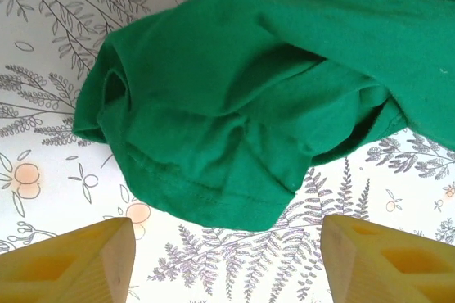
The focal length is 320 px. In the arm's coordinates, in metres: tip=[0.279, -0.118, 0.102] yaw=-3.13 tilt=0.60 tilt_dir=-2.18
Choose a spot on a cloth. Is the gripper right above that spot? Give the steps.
Cloth: at (214, 108)
Spot straight below the gripper: (178, 188)
Offset right in the image ≈ 0.014 m
Offset up in the image ≈ 0.038 m
Image right, in the arm's axes = (cos(yaw), sin(yaw)) = (cos(-3.13), sin(-3.13)) = (-1.000, -0.012)
Image up, in the arm's axes = (-sin(yaw), cos(yaw)) = (0.012, -1.000)
Move = offset right * image right + offset up * image up = 0.014 * (-1.000, -0.012) + 0.038 * (0.012, -1.000) = (-0.014, -0.038) m
New position = tip + move = (0.279, -0.118) + (-0.014, -0.038) = (0.265, -0.156) m
Distance to move = sqrt((-0.014)^2 + (-0.038)^2) = 0.040 m
Lined up (within 0.02 m)? 0.040 >= 0.02, so no
